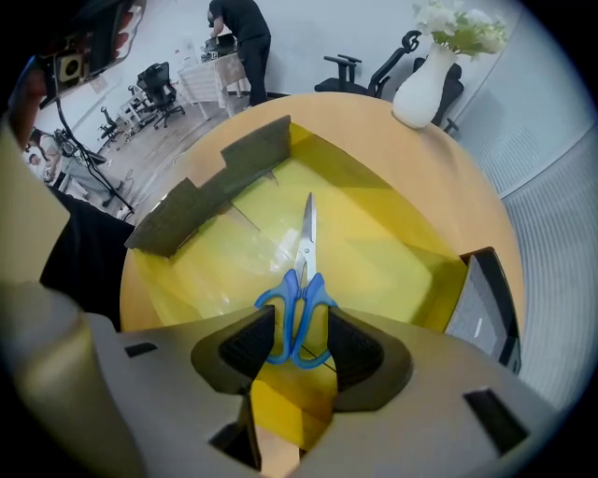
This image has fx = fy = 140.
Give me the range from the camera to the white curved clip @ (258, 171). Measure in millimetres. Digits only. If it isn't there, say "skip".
skip
